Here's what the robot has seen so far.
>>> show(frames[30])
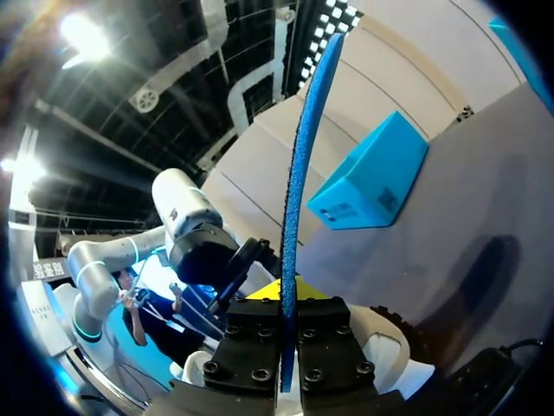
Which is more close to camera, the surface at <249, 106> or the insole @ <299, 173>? It's the insole @ <299, 173>.
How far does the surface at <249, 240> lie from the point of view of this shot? About 0.7 ft.
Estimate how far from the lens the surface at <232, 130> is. It's 16.6 ft away.
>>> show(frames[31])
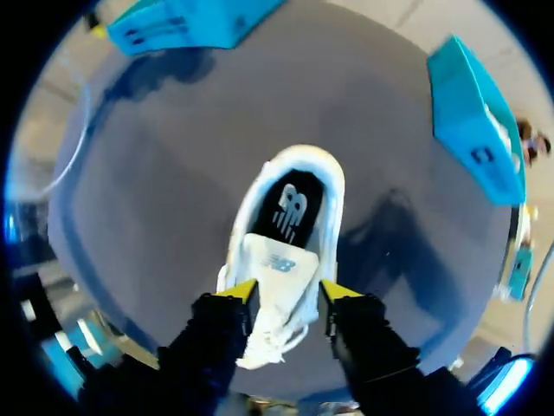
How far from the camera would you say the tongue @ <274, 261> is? The depth is 0.5 ft.
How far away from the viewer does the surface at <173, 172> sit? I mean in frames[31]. About 0.7 ft.
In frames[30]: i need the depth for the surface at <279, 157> Its depth is about 6.1 ft.
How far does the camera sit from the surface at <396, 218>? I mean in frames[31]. I'd say 0.8 ft.
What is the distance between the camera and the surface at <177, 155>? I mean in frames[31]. It's roughly 0.7 ft from the lens.
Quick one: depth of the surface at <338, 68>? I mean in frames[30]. Maybe 5.8 ft.
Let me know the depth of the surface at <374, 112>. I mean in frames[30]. Roughly 6.1 ft from the viewpoint.
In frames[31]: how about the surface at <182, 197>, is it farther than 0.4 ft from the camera Yes
